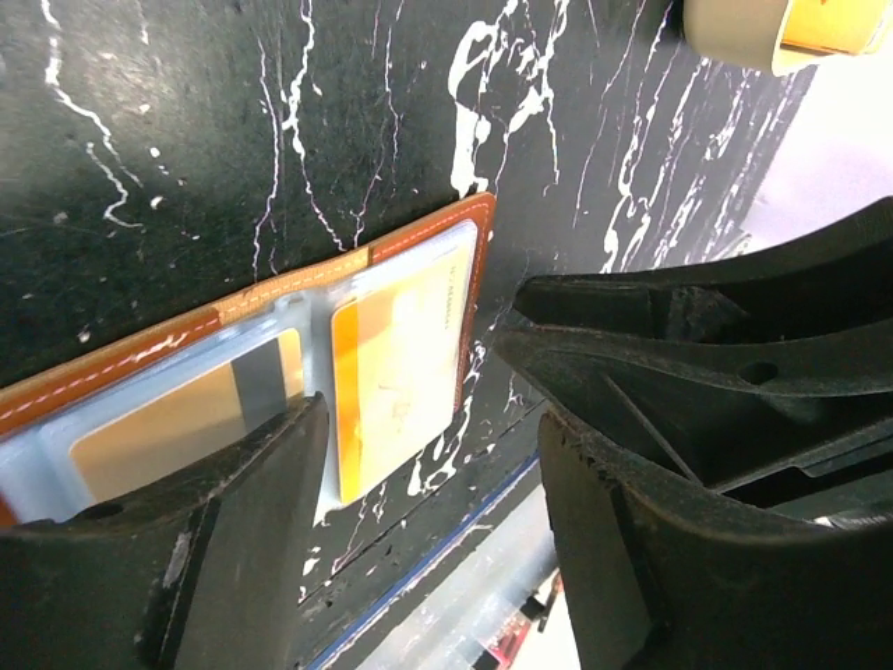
I need the approach-axis distance from the fingertips to the yellow credit card near (395,335).
26 mm.
how far sideways is the yellow credit card near (395,335) from the tool tip
Left 11 mm.
